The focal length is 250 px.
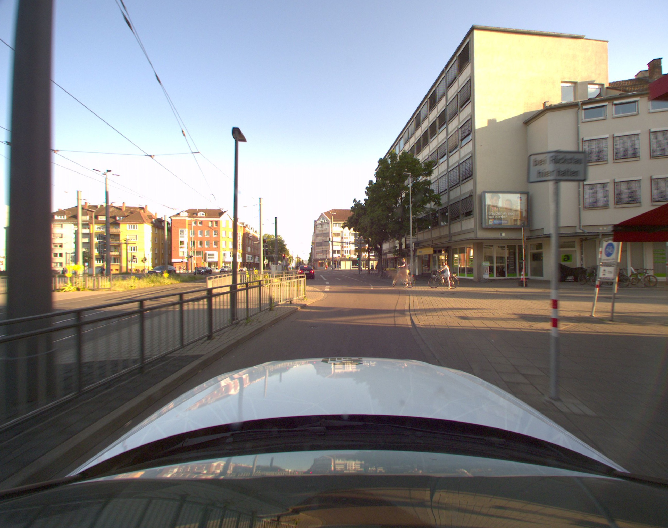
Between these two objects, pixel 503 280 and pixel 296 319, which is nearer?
pixel 296 319

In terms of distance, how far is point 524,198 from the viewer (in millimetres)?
19391

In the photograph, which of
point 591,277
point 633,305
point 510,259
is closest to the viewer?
point 633,305

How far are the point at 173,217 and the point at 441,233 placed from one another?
7963 cm

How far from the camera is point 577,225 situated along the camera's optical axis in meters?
17.8

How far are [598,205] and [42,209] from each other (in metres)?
26.0

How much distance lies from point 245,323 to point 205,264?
3270 inches

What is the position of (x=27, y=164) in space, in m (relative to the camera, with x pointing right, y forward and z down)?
(-3.28, 2.63, -1.01)

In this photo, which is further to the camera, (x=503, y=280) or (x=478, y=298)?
(x=503, y=280)

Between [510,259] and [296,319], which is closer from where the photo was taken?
[296,319]

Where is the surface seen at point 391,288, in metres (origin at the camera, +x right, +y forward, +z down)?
(3.14, 14.98, 1.56)

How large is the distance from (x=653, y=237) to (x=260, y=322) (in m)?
8.53

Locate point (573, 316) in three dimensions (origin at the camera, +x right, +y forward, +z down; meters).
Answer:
(6.48, 6.90, 1.48)

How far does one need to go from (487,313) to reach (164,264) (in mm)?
27527

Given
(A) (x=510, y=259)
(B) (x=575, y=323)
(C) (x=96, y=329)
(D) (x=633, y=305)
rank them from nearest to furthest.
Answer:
(C) (x=96, y=329), (B) (x=575, y=323), (D) (x=633, y=305), (A) (x=510, y=259)

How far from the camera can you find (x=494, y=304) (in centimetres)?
902

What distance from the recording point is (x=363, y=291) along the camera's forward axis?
13557 millimetres

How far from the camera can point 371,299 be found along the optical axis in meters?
10.6

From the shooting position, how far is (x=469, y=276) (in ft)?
67.6

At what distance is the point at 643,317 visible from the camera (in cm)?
682

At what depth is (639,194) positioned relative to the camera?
1682 cm

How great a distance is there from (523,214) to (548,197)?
1.83 metres

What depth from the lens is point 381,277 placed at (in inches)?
1147
